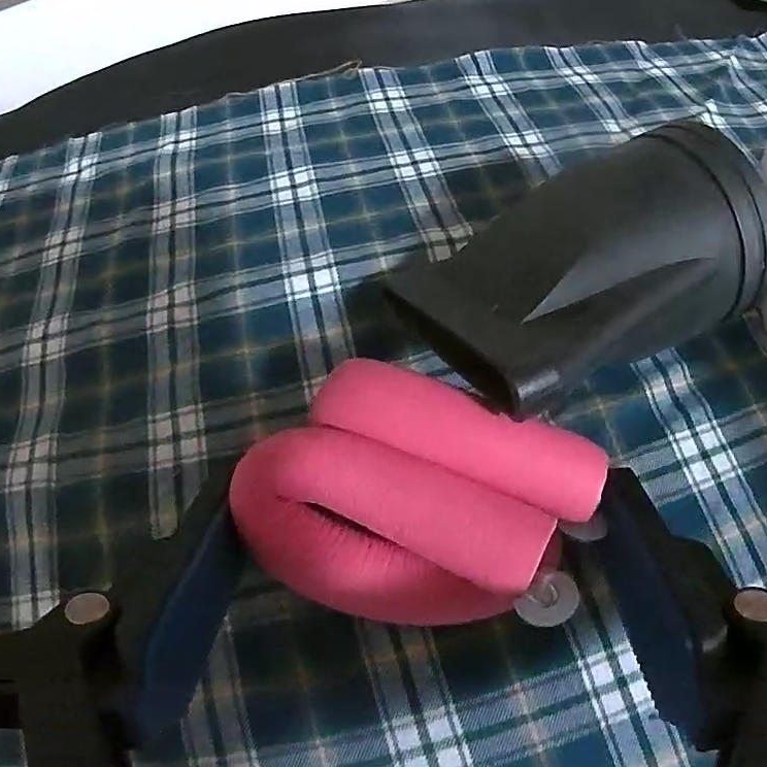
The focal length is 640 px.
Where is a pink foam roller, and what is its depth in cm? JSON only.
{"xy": [540, 464], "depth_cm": 9.8}
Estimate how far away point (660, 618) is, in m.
0.075
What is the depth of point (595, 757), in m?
0.093
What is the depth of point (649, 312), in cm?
11.2
